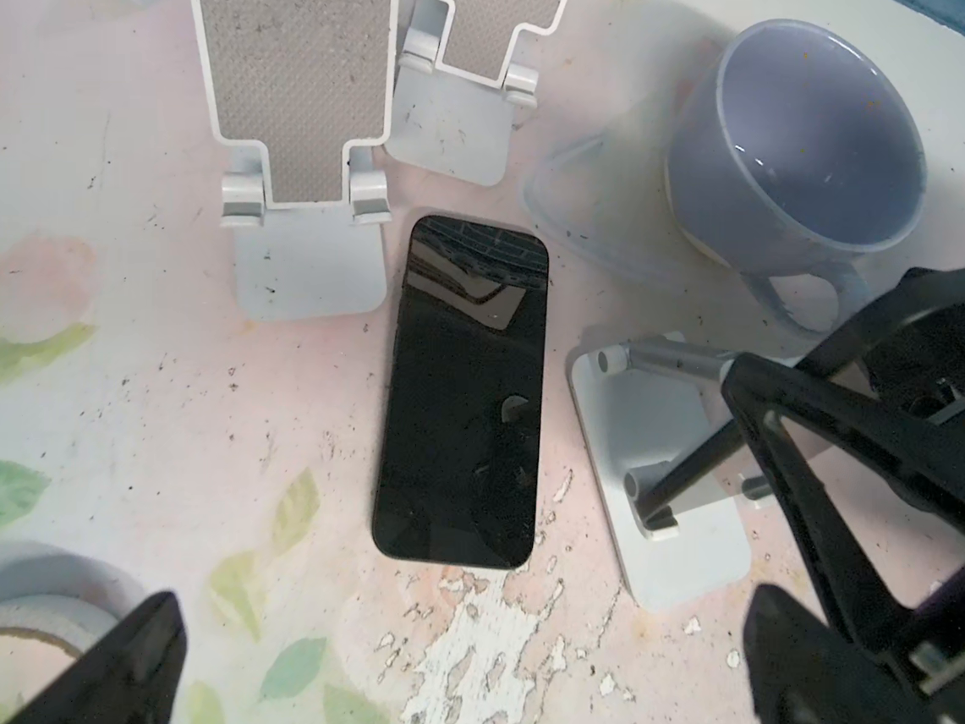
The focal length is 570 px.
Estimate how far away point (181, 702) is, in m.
0.211
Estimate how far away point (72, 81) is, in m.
0.274
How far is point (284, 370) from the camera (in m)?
0.256
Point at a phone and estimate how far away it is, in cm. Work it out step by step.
Position in the image: (457, 488)
Edge pixels: (389, 383), (540, 402)
Apparent size = √((540 - 389)² + (402 - 383)²) = 152 px
Actual size ≈ 7.2 cm
Distance from the camera = focal length × actual size / apparent size = 570 × 7.2 / 152 = 27.0 cm
